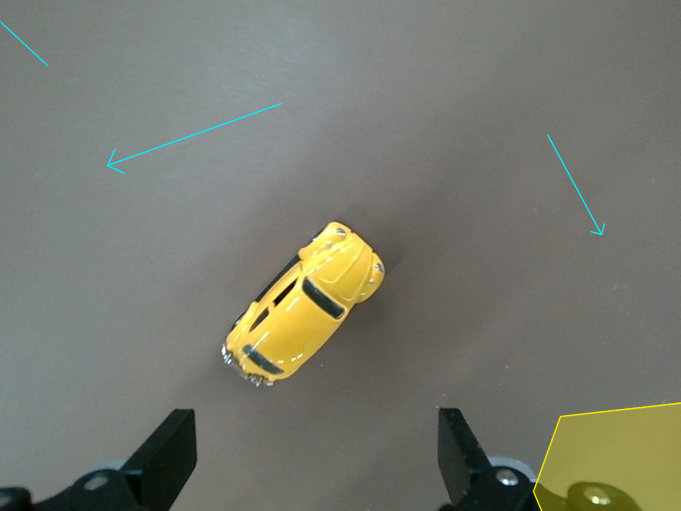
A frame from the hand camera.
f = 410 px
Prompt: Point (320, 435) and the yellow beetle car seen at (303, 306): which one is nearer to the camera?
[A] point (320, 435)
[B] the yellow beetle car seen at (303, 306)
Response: [B]

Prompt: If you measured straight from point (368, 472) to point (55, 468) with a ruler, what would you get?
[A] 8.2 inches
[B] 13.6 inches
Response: [A]

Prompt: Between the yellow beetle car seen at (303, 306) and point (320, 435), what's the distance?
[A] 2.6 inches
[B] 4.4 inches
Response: [B]

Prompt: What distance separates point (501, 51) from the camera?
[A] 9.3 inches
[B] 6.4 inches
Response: [A]

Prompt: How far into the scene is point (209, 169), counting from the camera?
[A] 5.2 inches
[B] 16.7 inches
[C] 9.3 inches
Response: [C]

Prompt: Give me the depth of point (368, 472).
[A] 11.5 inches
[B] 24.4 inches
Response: [A]

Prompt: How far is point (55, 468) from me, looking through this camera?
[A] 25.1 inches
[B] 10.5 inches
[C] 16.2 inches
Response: [B]

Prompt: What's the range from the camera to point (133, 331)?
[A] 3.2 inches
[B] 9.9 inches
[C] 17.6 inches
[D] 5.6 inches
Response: [B]

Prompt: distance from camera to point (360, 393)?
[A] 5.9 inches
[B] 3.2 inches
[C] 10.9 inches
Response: [C]

